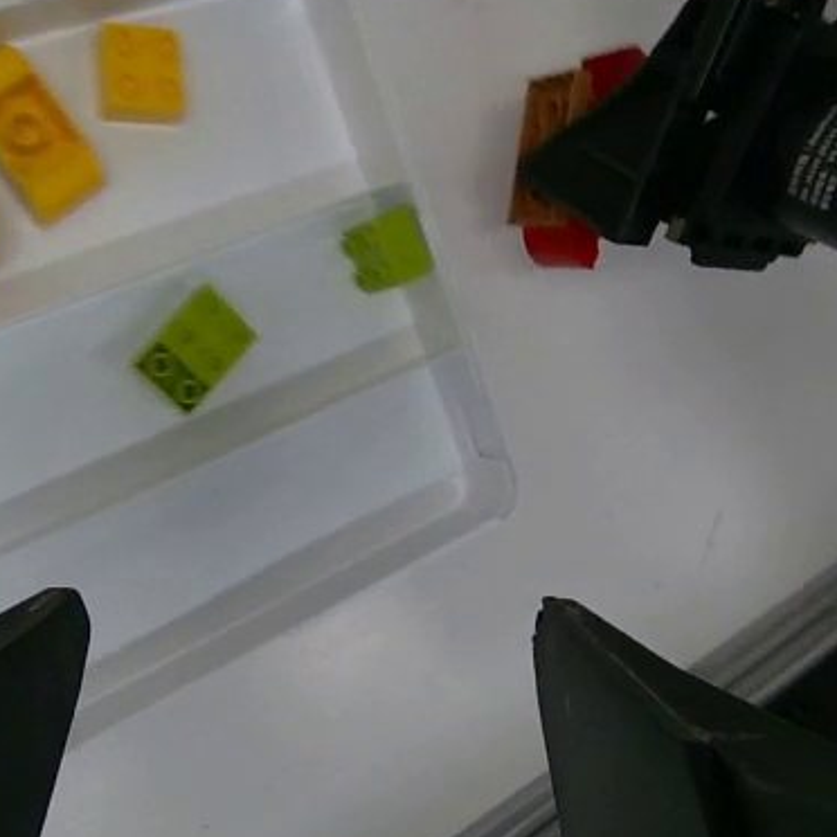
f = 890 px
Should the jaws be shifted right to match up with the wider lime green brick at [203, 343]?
no
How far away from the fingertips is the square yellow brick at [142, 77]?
~28.2 centimetres
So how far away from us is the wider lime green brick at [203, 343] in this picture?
~36.7 centimetres
